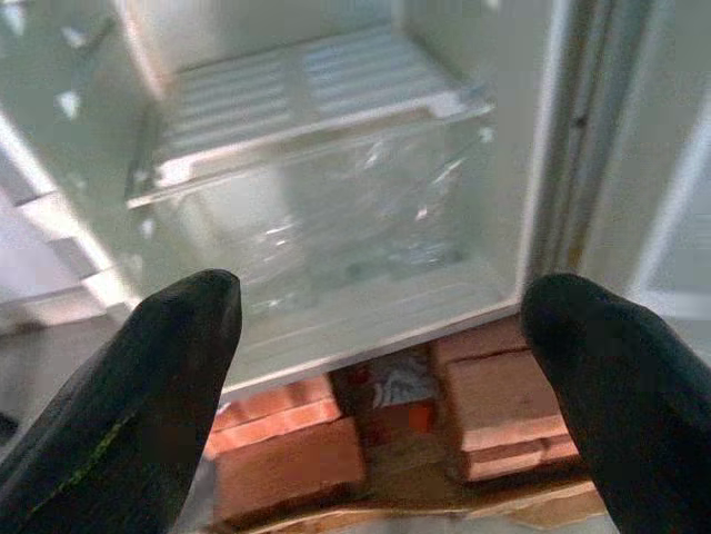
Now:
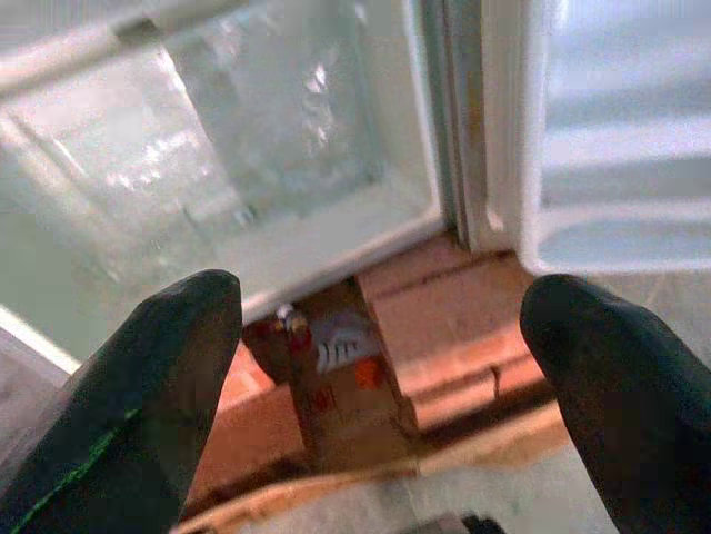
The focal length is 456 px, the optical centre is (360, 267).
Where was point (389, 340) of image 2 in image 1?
[460, 406]
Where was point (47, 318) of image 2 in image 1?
hidden
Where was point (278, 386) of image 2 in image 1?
[344, 418]
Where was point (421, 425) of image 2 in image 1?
[471, 478]
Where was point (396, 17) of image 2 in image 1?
[517, 158]
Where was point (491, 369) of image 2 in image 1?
[541, 442]
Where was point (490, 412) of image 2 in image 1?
[532, 476]
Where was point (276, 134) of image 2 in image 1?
[389, 217]
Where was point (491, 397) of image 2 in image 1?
[535, 464]
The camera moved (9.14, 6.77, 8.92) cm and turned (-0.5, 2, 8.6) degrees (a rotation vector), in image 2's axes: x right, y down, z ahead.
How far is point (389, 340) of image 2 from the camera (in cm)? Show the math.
Same point in image 1: (460, 406)
Lens distortion: small
With the camera's turn undone = (460, 406) rotated by (0.5, -2, -8.6) degrees = (462, 385)
Disparity in x = 462 - 389 = 73 px
Pixels from centre = 462 - 360 = 102 px
Depth = (focal length * move right - pixels from centre * move ahead) / disparity = (456 * 9.14 - 102 * 8.92) / 73 = (4167.84 - 909.84) / 73 = 3258 / 73 = 44.6 cm
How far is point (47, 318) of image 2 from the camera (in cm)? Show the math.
Same point in image 1: hidden, so can't triangulate
Depth ~ 40.9 cm
